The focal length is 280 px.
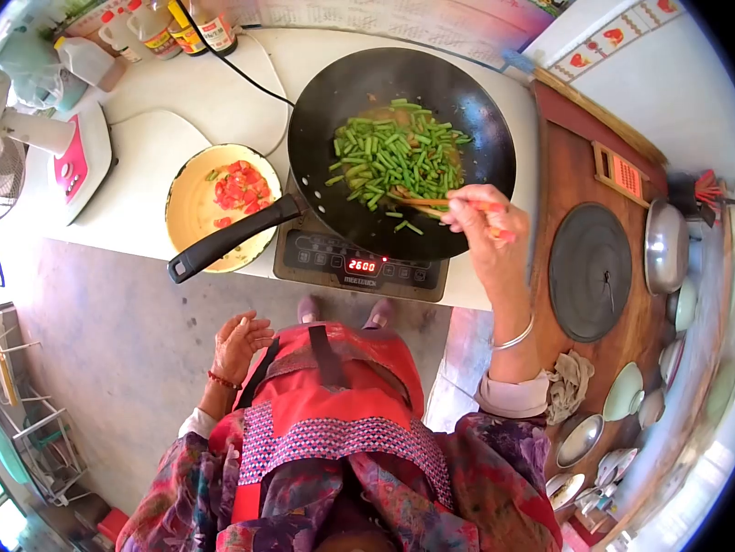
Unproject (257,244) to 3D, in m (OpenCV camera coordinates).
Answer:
(-0.192, -0.056, 0.466)

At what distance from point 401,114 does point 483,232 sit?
0.274 meters

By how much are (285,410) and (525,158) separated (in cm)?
62.3

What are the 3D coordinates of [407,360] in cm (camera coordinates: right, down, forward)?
(9.1, 18.7, 60.8)

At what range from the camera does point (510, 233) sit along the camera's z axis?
219mm

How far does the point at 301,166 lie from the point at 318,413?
0.968 feet

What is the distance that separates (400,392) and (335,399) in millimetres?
186

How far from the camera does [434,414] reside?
3.616ft

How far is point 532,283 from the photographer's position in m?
0.498

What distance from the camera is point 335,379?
35.3 cm

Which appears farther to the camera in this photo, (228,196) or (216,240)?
(228,196)

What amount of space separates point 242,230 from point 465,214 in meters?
0.240

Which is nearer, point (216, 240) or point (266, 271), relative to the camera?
point (216, 240)

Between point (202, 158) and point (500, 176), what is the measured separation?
500 mm

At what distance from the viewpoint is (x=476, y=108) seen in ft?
1.197

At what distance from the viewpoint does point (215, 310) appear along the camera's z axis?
111.2 centimetres

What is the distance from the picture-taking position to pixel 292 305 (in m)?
1.120

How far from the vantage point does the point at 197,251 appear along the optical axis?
27.8 cm

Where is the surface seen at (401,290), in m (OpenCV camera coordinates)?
(0.055, 0.023, 0.450)

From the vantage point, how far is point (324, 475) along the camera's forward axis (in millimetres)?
184
